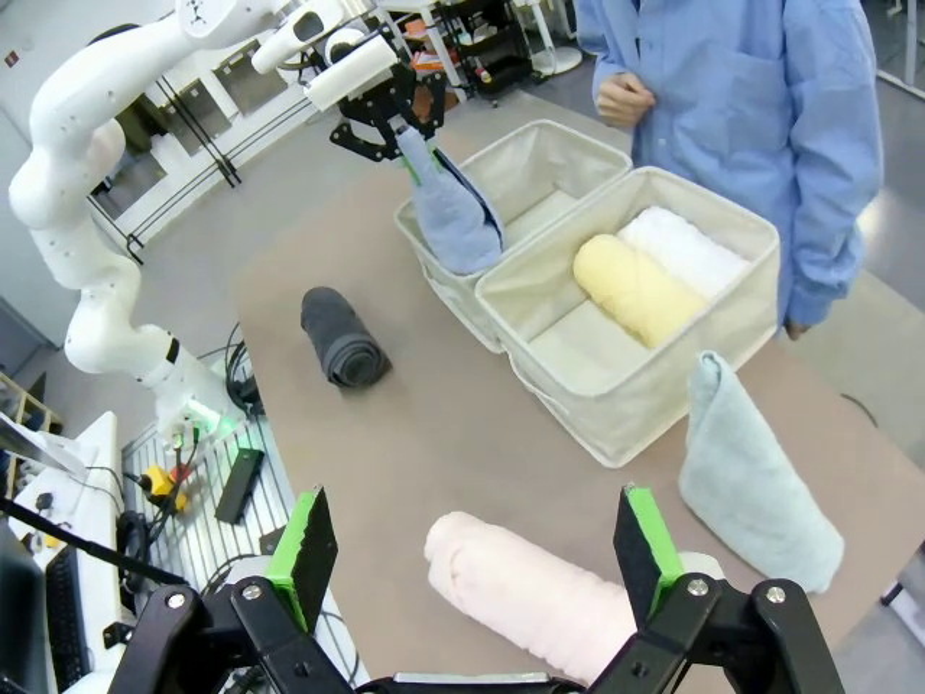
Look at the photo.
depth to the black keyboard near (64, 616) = 79 centimetres.
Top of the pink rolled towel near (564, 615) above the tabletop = 8 centimetres.
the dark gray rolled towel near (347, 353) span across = 8 centimetres.
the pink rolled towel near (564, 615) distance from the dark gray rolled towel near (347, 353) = 43 centimetres.
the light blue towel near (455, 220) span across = 7 centimetres.
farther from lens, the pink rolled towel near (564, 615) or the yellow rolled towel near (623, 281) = The yellow rolled towel.
